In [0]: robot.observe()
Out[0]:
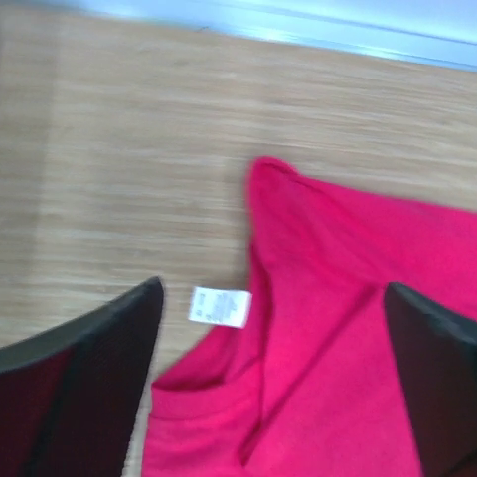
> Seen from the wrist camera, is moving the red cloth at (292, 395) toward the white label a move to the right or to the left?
left
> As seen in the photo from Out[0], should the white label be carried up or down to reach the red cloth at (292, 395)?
down
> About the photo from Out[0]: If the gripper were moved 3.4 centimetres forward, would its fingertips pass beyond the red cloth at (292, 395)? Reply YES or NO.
YES
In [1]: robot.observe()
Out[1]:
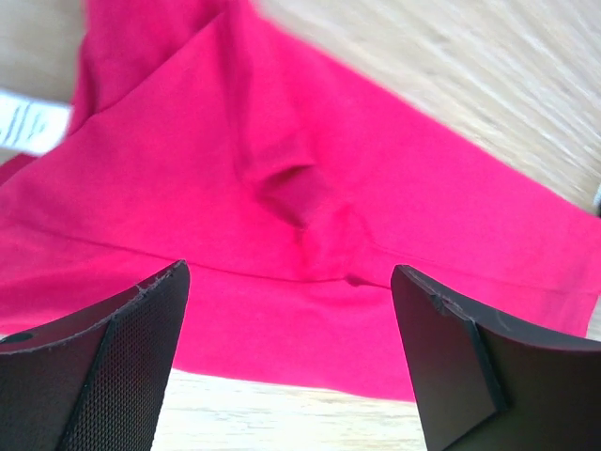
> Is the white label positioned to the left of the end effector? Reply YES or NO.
YES
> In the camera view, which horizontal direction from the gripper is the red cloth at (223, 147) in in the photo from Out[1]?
left
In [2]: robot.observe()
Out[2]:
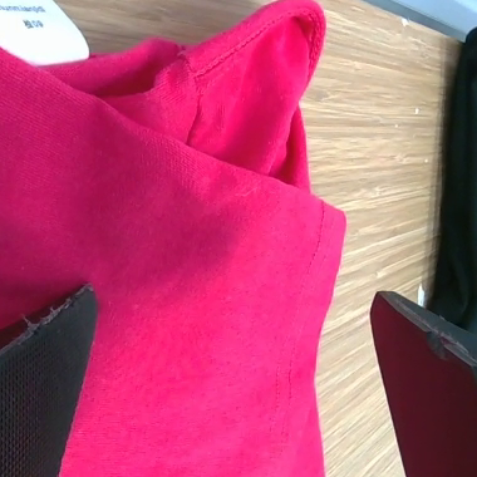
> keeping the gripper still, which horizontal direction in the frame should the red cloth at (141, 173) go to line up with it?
right
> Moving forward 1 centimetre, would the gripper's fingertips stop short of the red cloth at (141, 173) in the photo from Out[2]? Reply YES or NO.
YES
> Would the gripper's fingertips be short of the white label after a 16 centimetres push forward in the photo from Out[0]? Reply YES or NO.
NO
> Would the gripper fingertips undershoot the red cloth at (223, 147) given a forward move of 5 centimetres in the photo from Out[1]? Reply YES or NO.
YES
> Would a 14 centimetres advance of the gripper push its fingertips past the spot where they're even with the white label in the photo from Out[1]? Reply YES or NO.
YES
